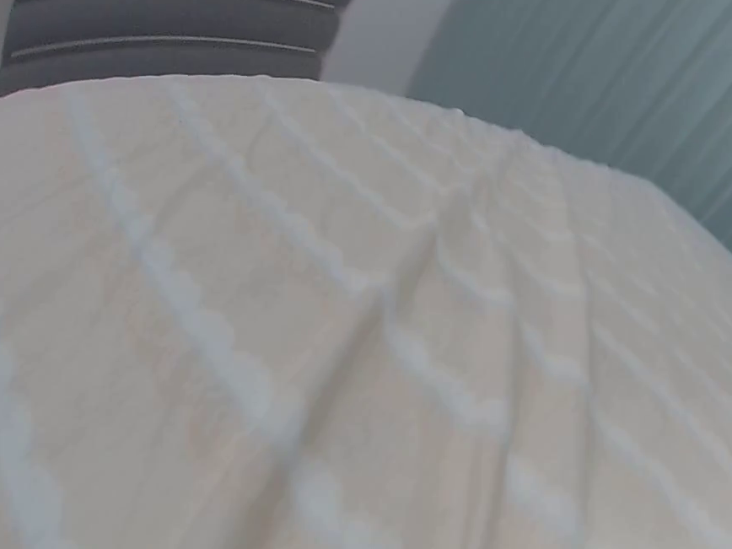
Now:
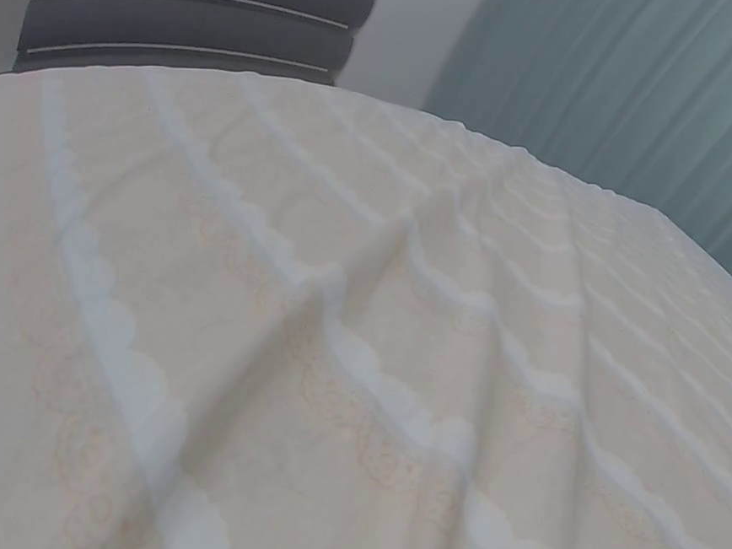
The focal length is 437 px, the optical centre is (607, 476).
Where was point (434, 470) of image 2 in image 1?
[482, 438]
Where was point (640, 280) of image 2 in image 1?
[635, 262]
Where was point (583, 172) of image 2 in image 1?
[577, 144]
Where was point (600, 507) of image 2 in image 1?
[607, 465]
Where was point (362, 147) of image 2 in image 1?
[377, 147]
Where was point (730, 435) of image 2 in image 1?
[717, 404]
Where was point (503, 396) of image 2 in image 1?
[527, 378]
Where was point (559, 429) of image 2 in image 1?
[572, 403]
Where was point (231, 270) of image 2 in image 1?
[296, 279]
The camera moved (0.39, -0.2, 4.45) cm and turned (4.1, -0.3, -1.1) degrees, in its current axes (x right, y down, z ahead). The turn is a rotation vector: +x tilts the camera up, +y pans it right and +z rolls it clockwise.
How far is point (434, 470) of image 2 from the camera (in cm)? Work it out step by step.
Match in image 1: (482, 438)
Lens distortion: small
Corrected for the turn = (482, 438) rotated by (-4.1, 0.3, 1.1) degrees = (485, 467)
Shift in x = 485 − 434 = 51 px
Pixels from centre = 485 − 607 = -122 px
Depth = (focal length × move right − pixels from centre × move ahead) / shift = (437 × 0.39 − (-122) × 4.45) / 51 = (170.43 − (-542.9)) / 51 = 713.33 / 51 = 14.0 cm
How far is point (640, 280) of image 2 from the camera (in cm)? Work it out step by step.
Match in image 1: (635, 262)
Lens distortion: too large to triangulate
Estimated depth ≈ 42.5 cm
